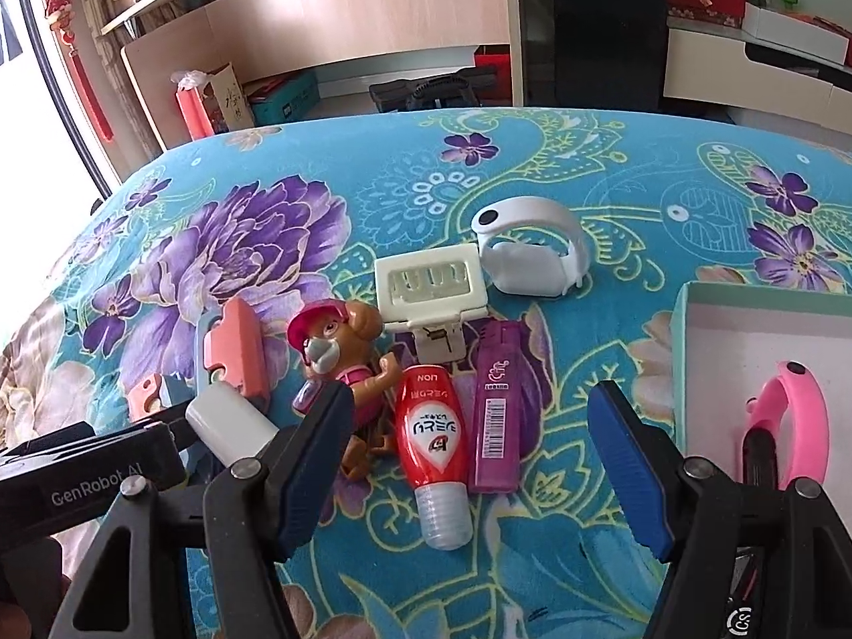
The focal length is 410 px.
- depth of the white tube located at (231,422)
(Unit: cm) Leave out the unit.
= 13.1
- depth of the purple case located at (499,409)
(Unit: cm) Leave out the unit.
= 16.1
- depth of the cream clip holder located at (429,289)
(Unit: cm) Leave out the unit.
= 19.0
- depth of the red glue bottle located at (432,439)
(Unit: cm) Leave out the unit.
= 14.6
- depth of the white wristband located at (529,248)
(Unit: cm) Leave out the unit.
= 21.6
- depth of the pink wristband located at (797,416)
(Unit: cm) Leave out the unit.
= 9.5
